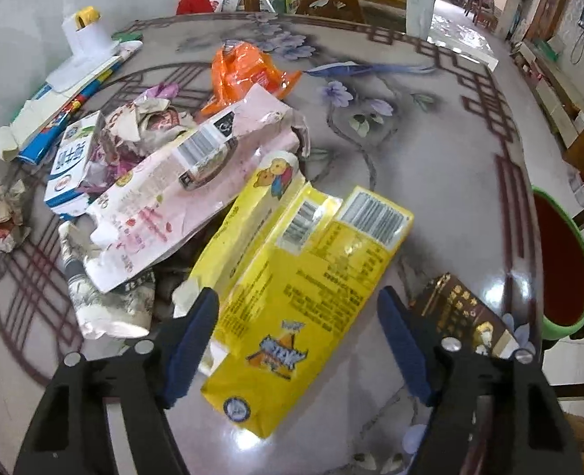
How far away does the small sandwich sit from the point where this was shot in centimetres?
Small sandwich not visible.

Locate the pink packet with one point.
(194,181)

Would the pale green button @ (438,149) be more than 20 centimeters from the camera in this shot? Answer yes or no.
Not in this picture.

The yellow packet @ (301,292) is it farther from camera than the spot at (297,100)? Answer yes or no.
No.

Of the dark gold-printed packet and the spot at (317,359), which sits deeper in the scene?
The dark gold-printed packet.

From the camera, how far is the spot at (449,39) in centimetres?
About 108 centimeters.

